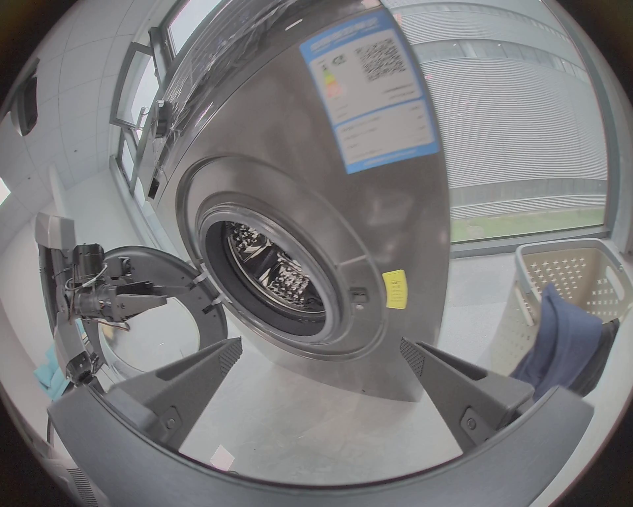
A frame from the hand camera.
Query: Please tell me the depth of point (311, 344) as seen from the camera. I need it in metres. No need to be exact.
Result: The depth is 0.35 metres.
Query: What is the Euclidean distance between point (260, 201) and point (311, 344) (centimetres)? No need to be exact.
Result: It's about 31 centimetres.
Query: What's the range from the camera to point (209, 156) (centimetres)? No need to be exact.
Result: About 17 centimetres.
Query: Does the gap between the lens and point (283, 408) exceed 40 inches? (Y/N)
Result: N
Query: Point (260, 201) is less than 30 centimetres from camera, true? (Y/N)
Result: Y
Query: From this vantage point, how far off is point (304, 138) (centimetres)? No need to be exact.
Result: 12 centimetres or so.
